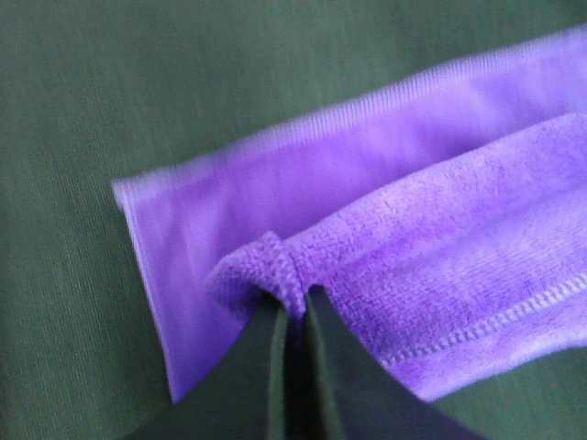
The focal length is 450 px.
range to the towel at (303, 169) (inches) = 9
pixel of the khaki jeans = Not in frame
